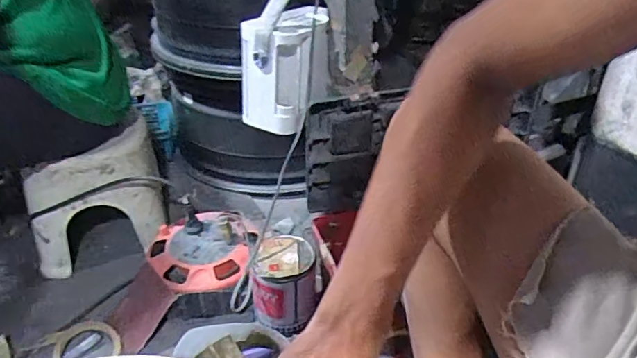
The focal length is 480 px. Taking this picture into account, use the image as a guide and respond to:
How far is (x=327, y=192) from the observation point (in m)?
0.805

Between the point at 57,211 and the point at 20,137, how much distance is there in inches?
5.44

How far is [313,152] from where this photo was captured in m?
0.755

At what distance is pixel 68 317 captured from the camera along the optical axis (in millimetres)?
829

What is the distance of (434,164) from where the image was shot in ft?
1.140

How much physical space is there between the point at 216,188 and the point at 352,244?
2.532 ft

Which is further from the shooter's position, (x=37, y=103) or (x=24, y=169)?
(x=24, y=169)

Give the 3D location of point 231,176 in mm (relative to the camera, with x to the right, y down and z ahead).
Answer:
(-200, -6, 1096)

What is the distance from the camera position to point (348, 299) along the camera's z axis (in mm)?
357

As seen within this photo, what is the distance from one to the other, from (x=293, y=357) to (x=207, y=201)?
0.744 m

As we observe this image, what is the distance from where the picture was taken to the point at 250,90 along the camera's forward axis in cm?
70.0

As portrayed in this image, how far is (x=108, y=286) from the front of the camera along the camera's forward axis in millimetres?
867

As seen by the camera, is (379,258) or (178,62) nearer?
(379,258)

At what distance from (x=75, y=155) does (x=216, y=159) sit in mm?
354

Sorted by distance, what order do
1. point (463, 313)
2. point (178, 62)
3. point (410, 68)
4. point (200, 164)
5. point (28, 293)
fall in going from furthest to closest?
point (410, 68) → point (200, 164) → point (178, 62) → point (28, 293) → point (463, 313)

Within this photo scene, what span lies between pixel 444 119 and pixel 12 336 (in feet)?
2.536

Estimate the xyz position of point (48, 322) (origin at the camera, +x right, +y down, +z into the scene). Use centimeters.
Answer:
(-46.1, 24.6, 81.8)

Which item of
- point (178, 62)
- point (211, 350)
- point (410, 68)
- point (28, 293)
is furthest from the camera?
point (410, 68)

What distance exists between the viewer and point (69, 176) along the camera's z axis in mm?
792

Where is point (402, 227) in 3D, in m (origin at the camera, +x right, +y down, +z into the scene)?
(0.061, 0.036, 0.350)

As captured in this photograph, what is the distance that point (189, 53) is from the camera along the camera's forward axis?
3.161 ft

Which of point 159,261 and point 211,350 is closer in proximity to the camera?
point 211,350

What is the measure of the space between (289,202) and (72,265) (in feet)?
1.456
